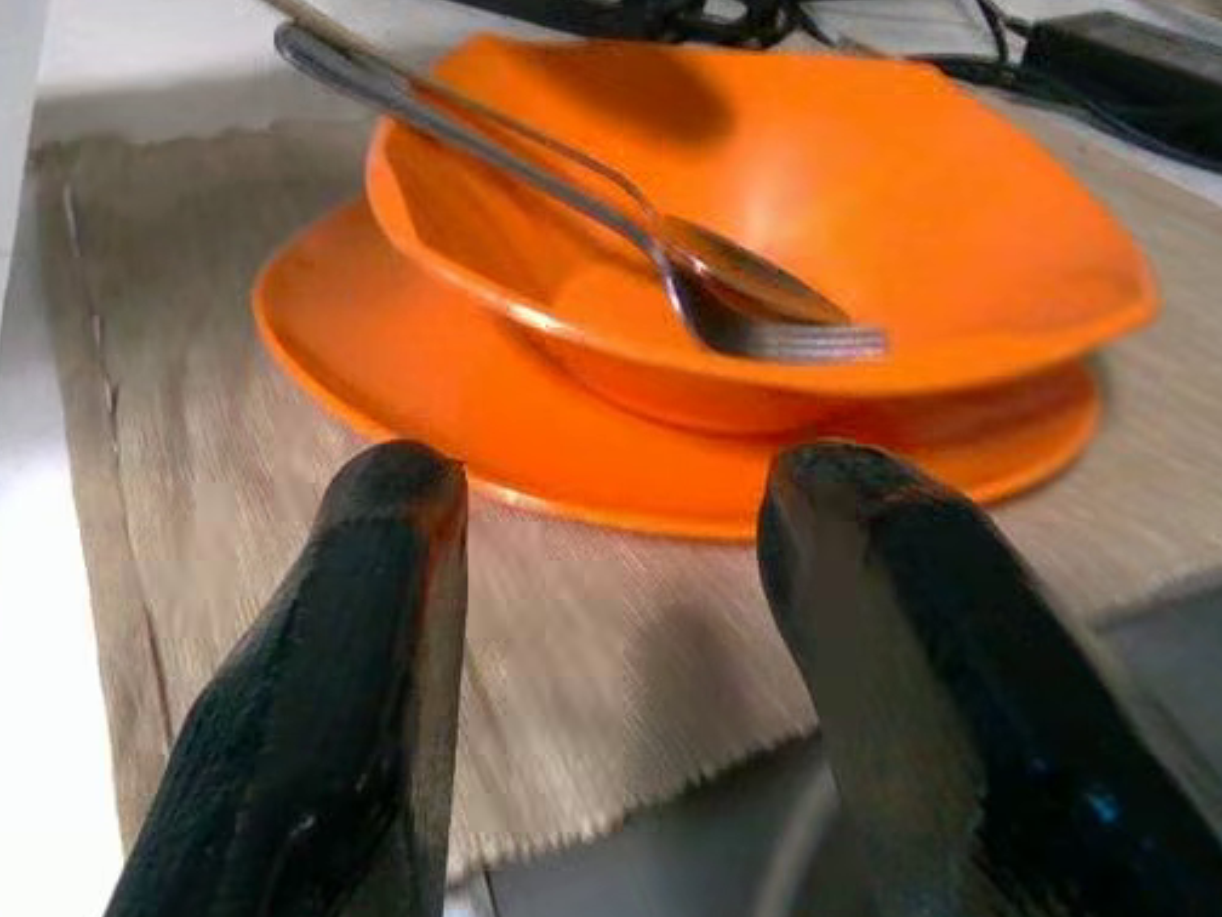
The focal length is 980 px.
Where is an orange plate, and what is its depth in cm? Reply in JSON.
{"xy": [861, 173], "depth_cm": 30.9}
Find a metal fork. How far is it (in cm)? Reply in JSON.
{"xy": [716, 319], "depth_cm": 26.6}
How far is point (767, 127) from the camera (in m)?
0.319
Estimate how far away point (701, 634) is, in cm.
19.3
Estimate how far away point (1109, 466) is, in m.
0.249
